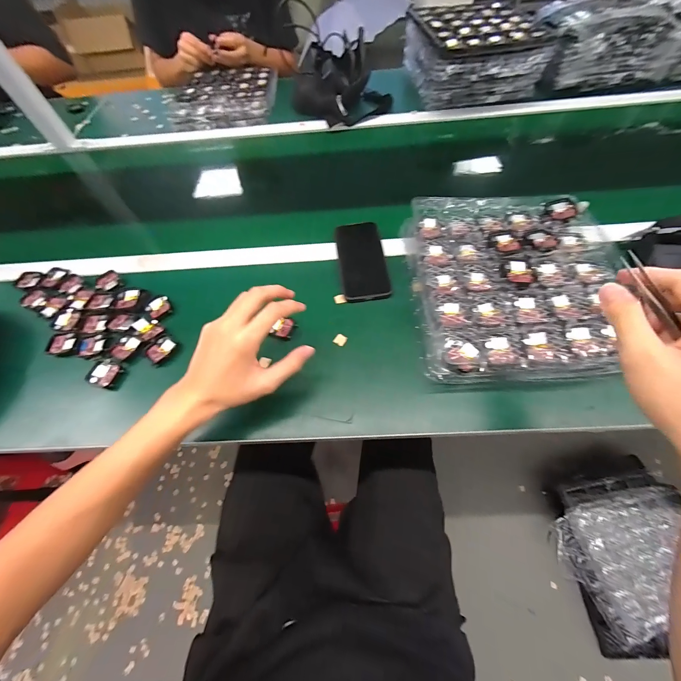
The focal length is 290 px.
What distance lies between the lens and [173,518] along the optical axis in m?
1.003

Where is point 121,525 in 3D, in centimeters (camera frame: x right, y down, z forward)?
(-74.8, 63.1, 100.6)

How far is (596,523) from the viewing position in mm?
811

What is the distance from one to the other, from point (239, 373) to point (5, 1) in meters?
1.404

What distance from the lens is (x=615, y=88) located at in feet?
2.442

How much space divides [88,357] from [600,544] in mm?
1244

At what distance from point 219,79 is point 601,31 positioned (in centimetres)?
93.5

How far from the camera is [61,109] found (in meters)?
0.841

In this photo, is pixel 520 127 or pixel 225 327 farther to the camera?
pixel 520 127

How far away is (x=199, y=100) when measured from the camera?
2.561ft

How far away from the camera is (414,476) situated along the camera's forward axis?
1.523 ft

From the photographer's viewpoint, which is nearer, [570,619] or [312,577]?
[312,577]

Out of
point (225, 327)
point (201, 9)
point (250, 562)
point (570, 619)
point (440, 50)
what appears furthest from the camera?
point (201, 9)

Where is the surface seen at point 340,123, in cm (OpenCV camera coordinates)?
(0.1, -52.9, 71.6)

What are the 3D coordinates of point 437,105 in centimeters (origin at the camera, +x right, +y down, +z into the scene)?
(24.1, -58.6, 73.3)

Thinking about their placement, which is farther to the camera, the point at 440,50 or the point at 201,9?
the point at 201,9

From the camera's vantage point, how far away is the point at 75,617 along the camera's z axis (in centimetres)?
88.9

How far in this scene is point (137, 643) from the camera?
84.5 cm

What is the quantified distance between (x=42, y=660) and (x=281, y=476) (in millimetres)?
1127

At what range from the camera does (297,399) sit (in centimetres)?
41.1

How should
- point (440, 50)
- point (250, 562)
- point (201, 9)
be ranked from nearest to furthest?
point (250, 562) < point (440, 50) < point (201, 9)

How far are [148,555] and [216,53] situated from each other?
1535mm

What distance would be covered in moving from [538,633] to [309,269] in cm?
114.1
